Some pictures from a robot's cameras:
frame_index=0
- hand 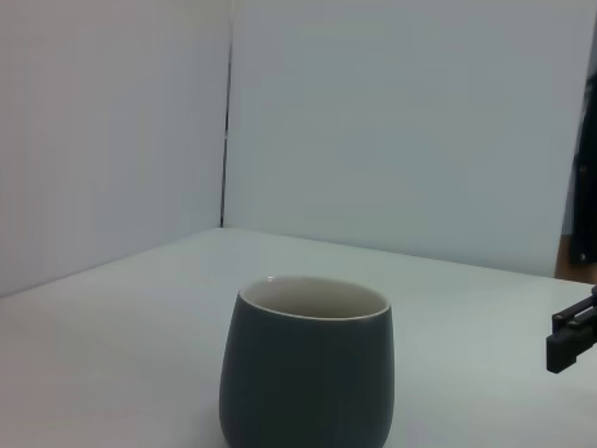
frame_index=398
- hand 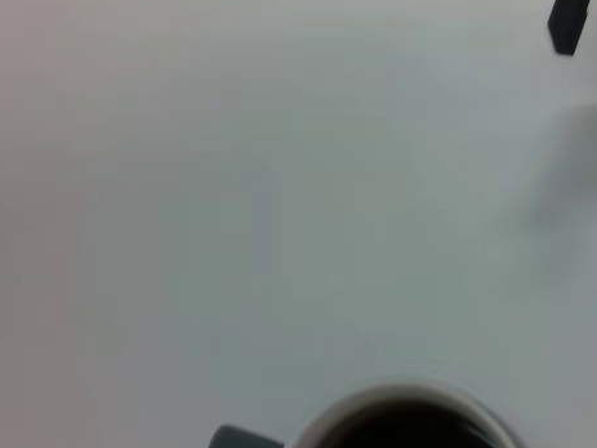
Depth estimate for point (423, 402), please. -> 10.0 inches
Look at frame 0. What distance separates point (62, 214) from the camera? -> 27.4 inches
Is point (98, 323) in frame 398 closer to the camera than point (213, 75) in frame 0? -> yes
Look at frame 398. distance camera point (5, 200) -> 16.9 inches
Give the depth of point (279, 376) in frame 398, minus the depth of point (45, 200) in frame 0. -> -12.7 inches
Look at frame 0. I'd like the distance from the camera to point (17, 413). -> 17.6 inches
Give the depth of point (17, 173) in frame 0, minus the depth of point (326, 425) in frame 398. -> 15.0 inches
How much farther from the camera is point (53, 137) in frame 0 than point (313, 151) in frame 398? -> 10.8 inches
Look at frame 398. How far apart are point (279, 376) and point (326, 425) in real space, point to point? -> 3.9 inches
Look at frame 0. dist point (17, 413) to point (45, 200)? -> 10.4 inches
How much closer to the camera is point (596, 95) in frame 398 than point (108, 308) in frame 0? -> 11.1 inches
